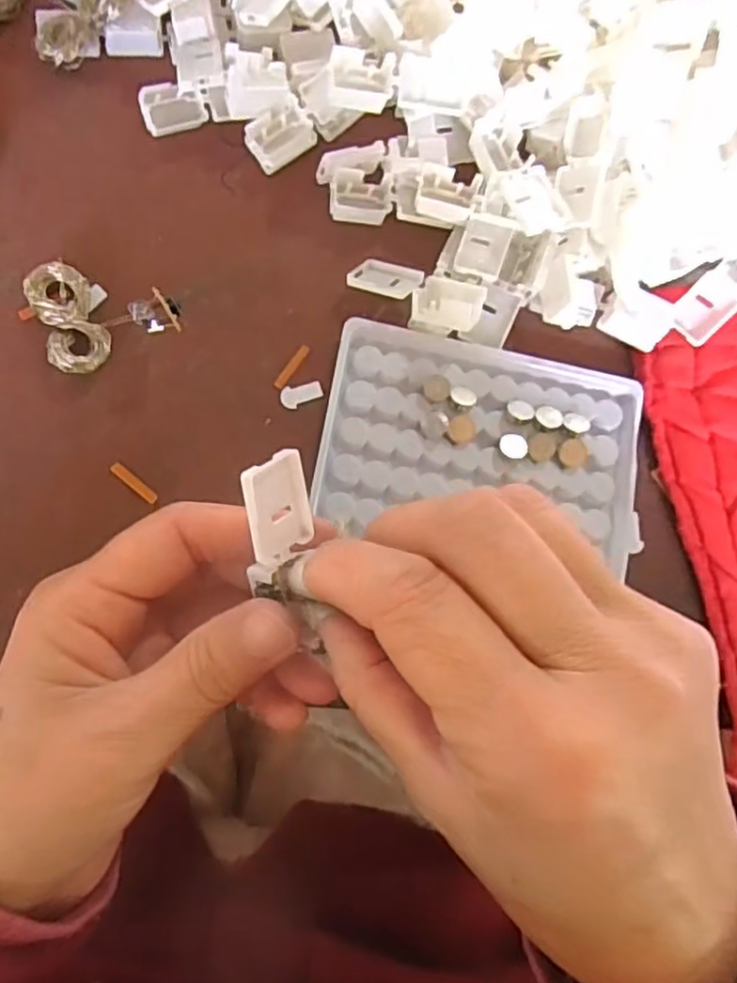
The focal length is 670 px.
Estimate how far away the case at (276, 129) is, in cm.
29.1
